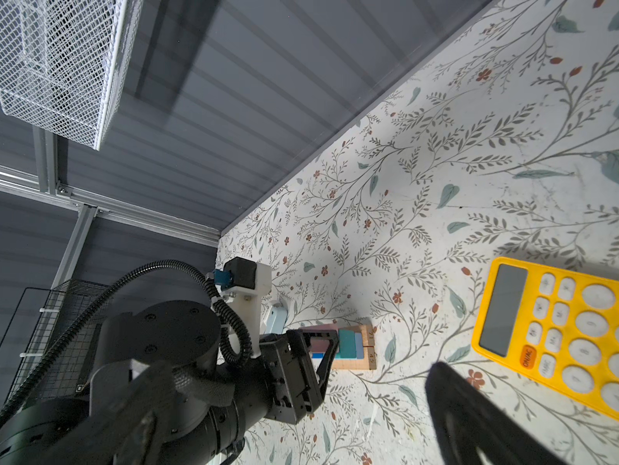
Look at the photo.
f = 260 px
**Question:** Exercise: find the lateral displacement from the fingertips to the yellow calculator @ (590, 334). Use a full sentence.
**Answer:** To be in line with the yellow calculator @ (590, 334), the fingertips should slide 213 mm right.

**Question:** Suppose you drive the end effector forward by 30 mm. Would you still come up short of the yellow calculator @ (590, 334)? Write 1 for yes and 0 for no.
**Answer:** 1

